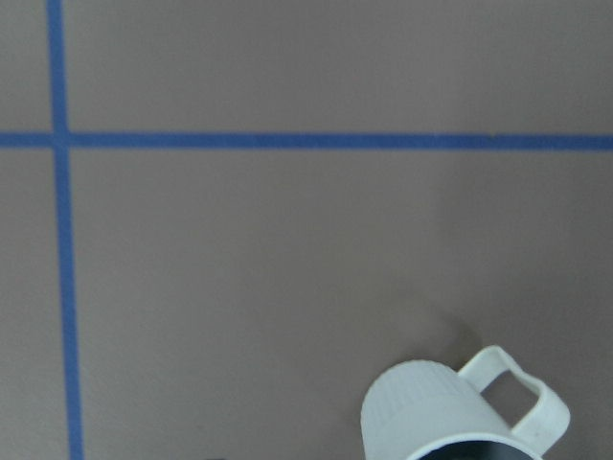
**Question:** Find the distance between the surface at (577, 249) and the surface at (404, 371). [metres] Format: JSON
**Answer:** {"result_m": 0.151}

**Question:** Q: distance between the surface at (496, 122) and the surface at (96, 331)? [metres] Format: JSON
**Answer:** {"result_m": 0.314}

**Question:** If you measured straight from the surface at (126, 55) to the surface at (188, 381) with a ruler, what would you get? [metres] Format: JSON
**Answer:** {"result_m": 0.230}

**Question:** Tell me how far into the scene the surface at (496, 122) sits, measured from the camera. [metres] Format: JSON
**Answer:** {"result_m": 0.308}

